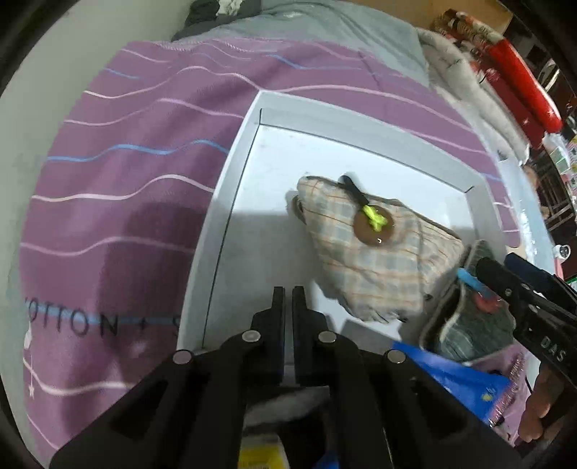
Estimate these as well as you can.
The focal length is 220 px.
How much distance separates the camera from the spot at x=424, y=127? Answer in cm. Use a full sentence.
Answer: The distance between the lens and the spot at x=424, y=127 is 20.3 cm.
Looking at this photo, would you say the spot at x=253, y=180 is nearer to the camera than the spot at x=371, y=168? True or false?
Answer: true
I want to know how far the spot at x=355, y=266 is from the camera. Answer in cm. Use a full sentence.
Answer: The distance from the camera to the spot at x=355, y=266 is 10.5 cm.
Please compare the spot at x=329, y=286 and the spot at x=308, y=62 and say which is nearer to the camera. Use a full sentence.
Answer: From the camera's viewpoint, the closer of the spot at x=329, y=286 and the spot at x=308, y=62 is the spot at x=329, y=286.
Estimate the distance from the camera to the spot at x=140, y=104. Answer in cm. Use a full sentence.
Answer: The distance from the camera to the spot at x=140, y=104 is 14.2 cm.
